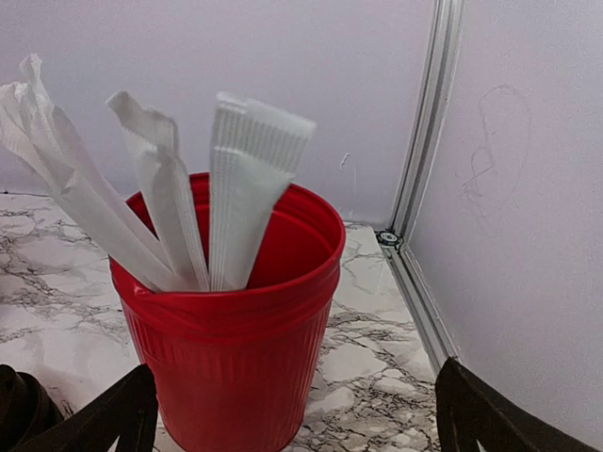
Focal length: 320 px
Q: Distance from camera: which is greater, the spot at pixel (135,402) or the red cup seen at (231,339)? Return JSON.
A: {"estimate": "red cup seen at (231,339)"}
Q: What's the camera's distance to the spot at pixel (242,363) (millimeters)? Return JSON.
A: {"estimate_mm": 112}
Q: Between the spot at pixel (486,150) and the spot at pixel (72,353), which is further from where the shot was taken? Return JSON.
A: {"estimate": "spot at pixel (486,150)"}
Q: What's the camera's distance to the spot at pixel (444,179) (millimeters)? Return JSON.
A: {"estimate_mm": 413}
Q: Is the spot at pixel (444,390) in front of the spot at pixel (431,288), as seen from the camera? Return JSON.
A: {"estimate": true}
Q: Compute the norm of the vector from the red cup seen at (231,339) to the spot at pixel (72,353). In millimeters, please. Return JSON.
A: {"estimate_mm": 211}
